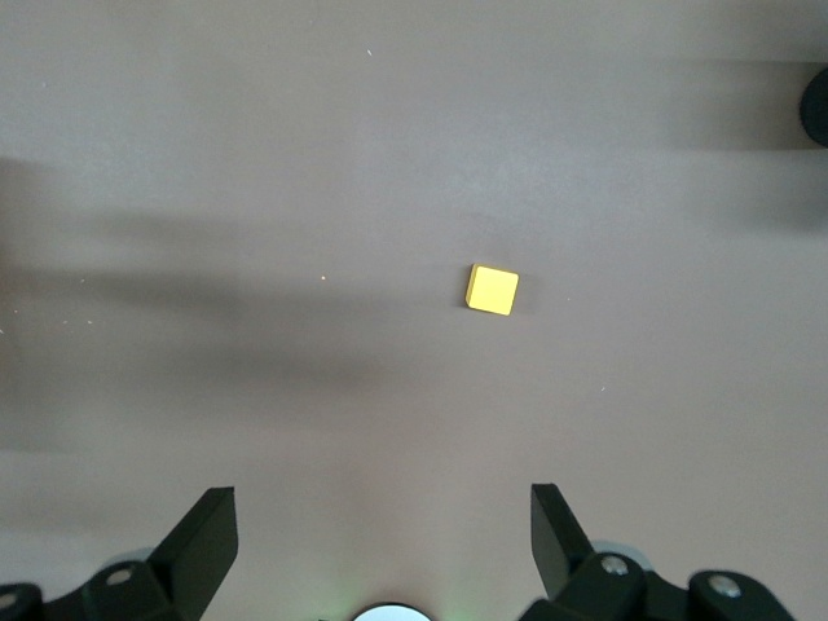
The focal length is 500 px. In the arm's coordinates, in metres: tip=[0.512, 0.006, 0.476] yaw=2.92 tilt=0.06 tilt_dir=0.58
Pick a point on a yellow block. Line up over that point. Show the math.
Yellow block: at (490, 290)
Going straight down, the gripper lands at: (421, 298)
Error right in the picture: about 0.084 m
Error up in the picture: about 0.015 m
Picture right, in the arm's axes = (cos(yaw), sin(yaw)) = (cos(2.92), sin(2.92)) = (-0.976, 0.220)
Picture up, in the arm's axes = (-sin(yaw), cos(yaw)) = (-0.220, -0.976)
Move = error right * picture right + error up * picture up = 0.084 * (-0.976, 0.220) + 0.015 * (-0.220, -0.976) = (-0.085, 0.004) m
New position = tip + move = (0.512, 0.006) + (-0.085, 0.004) = (0.427, 0.010) m
Length of the move = sqrt((-0.085)^2 + 0.004^2) = 0.085 m
Lined up before the move (within 0.02 m)? 0.085 >= 0.02, so no
